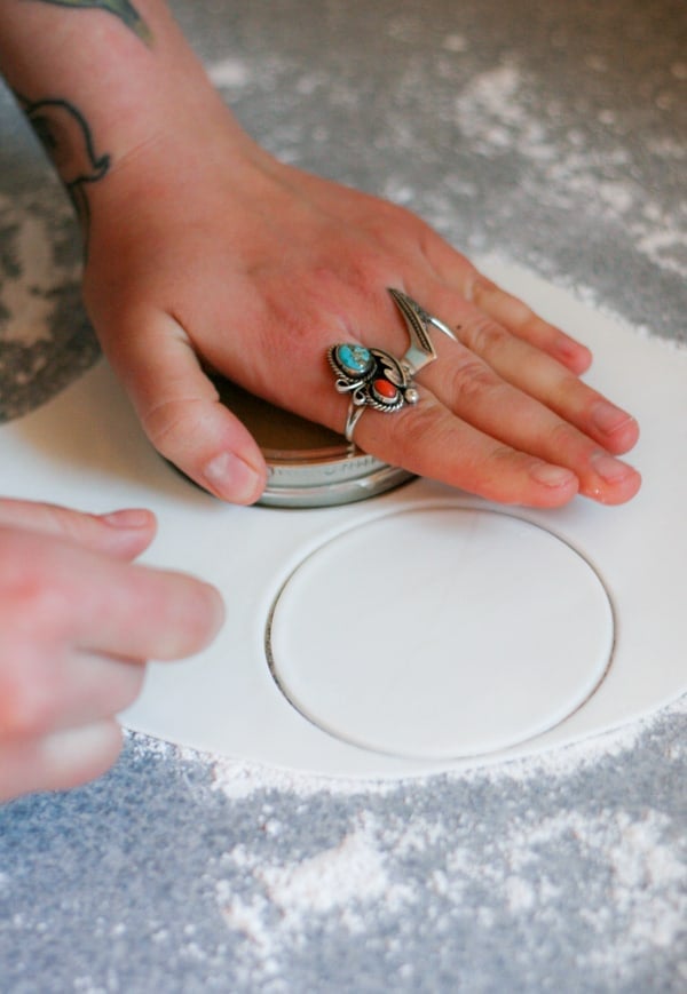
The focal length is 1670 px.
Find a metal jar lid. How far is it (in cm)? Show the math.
Pixel: (307, 458)
Edge pixels: (213, 380), (376, 494)
Apparent size = √((376 - 213)² + (494 - 380)²) = 199 px
Physical size ≈ 5.6 cm
Distance = focal length × physical size / apparent size = 1670 × 5.6 / 199 = 47.0 cm
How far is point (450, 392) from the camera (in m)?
0.473
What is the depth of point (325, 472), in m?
0.469
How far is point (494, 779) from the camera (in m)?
0.406
